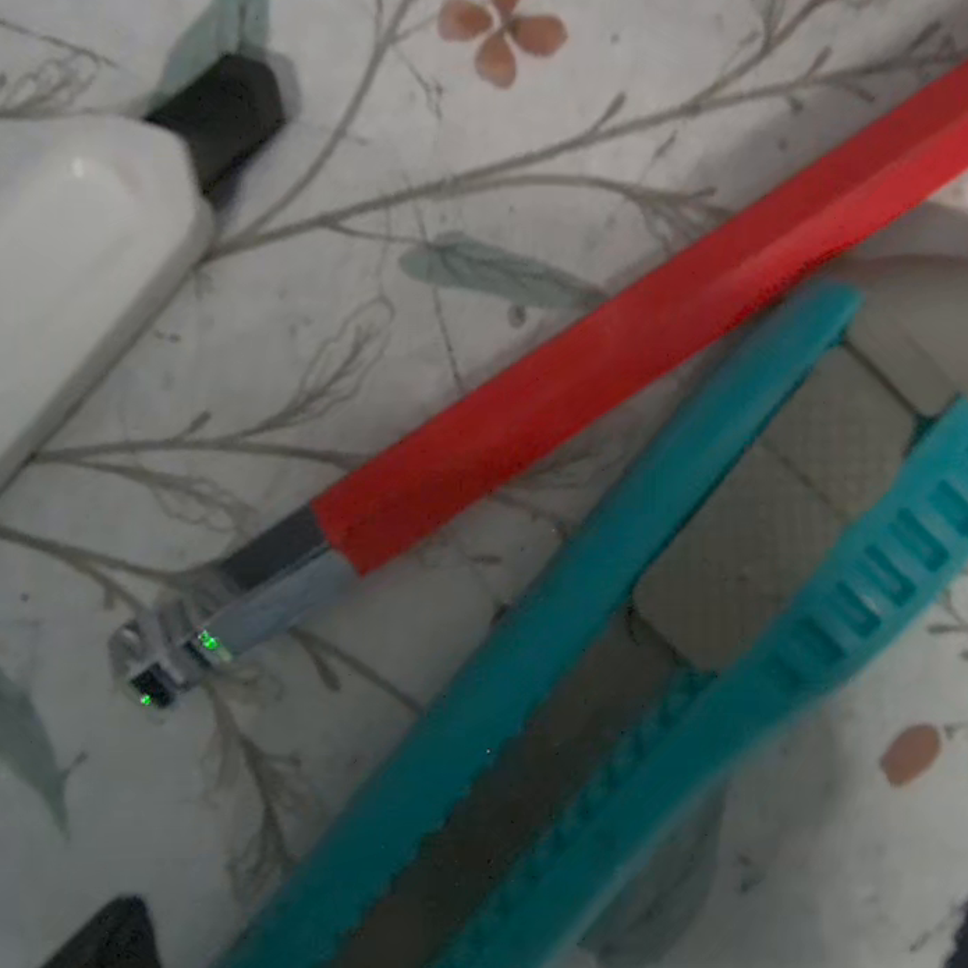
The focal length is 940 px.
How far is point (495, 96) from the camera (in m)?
0.113
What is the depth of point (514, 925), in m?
0.105
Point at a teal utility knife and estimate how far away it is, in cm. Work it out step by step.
Position in the image: (828, 479)
Opposite edges: (479, 652), (672, 829)
Size in the image = √((672 - 479)² + (829 - 652)²) = 262 px
Real size ≈ 2.8 cm
Distance from the camera = focal length × real size / size in the image = 940 × 2.8 / 262 = 10.0 cm
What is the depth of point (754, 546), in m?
0.101
